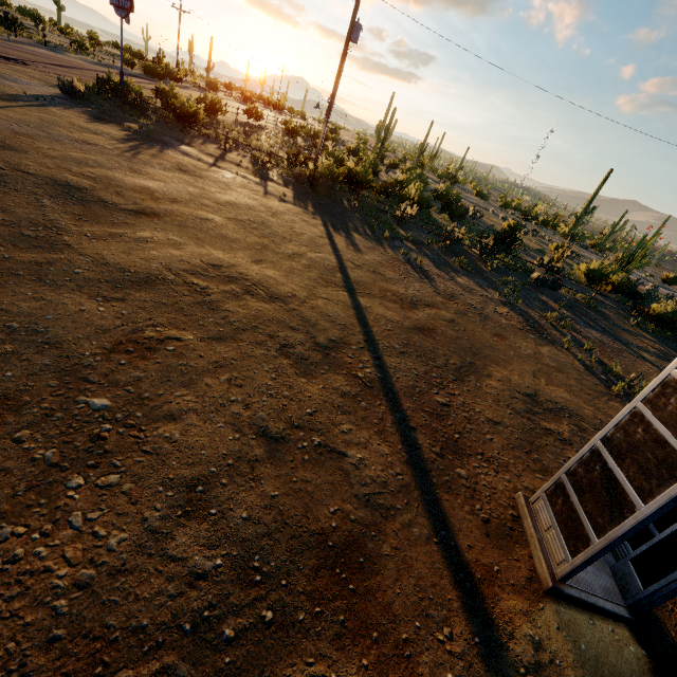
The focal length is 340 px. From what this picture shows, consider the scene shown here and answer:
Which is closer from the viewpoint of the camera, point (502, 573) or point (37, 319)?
point (502, 573)

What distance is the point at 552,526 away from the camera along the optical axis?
3941mm

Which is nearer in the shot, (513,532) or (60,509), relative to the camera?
(60,509)

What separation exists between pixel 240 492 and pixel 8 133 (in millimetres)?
11893

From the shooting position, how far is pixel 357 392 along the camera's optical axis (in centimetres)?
532

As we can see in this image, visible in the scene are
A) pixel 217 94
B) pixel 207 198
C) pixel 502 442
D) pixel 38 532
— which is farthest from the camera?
pixel 217 94

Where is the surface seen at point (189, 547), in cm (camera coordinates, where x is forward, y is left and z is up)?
(288, 126, -177)

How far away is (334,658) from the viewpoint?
2.62m

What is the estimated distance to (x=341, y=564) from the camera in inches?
126

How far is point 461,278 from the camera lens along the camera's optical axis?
13227 mm

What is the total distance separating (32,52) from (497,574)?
36.8m

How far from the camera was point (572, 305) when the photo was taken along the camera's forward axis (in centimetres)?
1609

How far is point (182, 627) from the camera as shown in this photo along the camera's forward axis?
8.09 ft

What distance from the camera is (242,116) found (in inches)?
1454

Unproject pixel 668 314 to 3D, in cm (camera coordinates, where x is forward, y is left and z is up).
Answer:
(1692, -1647, 119)

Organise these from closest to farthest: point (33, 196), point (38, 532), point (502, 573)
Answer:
1. point (38, 532)
2. point (502, 573)
3. point (33, 196)

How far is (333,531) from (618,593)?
3224 mm

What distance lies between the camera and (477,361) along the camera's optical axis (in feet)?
25.4

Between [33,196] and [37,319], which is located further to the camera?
[33,196]

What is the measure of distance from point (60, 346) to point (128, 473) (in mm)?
2040

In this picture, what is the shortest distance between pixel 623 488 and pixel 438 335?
5.07m

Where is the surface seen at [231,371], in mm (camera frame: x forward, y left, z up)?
(4762, 1510, -469)

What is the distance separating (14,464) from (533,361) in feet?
32.5
